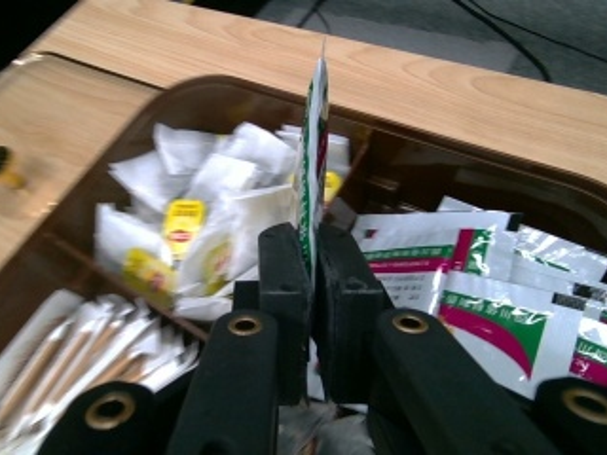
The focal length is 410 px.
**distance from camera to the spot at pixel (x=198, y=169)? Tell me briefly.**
In camera coordinates, the spot at pixel (x=198, y=169) has a depth of 231mm.

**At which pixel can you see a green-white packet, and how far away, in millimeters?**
(x=313, y=143), 95mm

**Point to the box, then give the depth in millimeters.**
(x=530, y=190), 184mm

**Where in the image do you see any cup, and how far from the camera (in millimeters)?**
I can't see the cup here.

